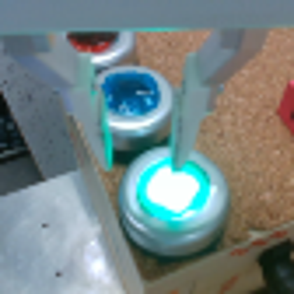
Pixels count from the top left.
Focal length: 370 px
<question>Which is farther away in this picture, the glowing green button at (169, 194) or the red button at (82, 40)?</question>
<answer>The red button.</answer>
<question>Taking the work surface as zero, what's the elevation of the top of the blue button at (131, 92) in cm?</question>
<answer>~4.5 cm.</answer>
